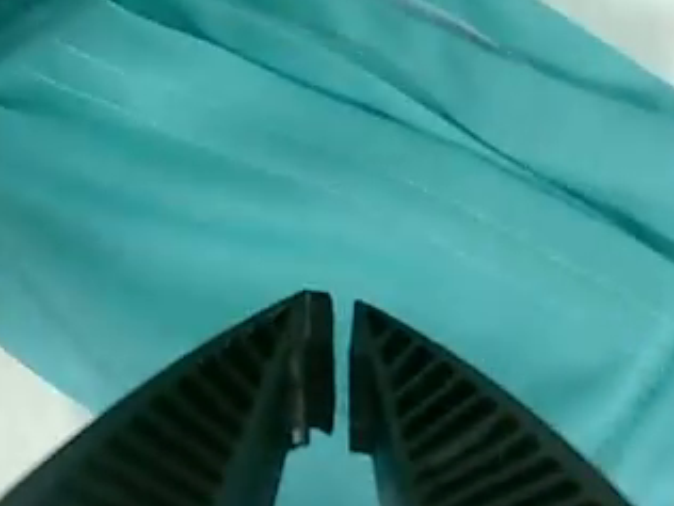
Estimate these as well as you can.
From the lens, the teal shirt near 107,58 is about 16.7 centimeters away.
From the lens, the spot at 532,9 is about 17.1 centimeters away.
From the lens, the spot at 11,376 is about 18.8 centimeters away.
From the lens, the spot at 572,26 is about 17.2 centimeters away.
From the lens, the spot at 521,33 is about 17.3 centimeters away.
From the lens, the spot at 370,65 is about 17.3 centimeters away.
